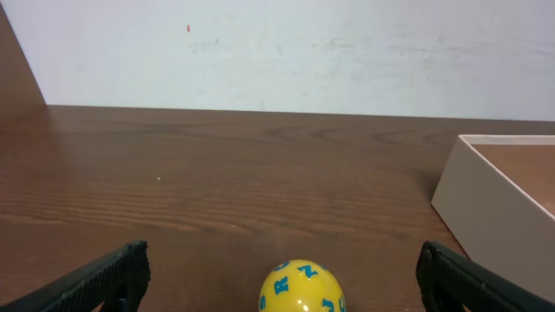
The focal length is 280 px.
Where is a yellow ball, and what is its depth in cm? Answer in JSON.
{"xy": [301, 289], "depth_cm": 20.0}
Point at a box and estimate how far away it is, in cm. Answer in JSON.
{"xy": [494, 196], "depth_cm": 27.0}
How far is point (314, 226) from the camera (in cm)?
33.2
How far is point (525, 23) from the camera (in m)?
0.500
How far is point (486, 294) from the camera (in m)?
0.064
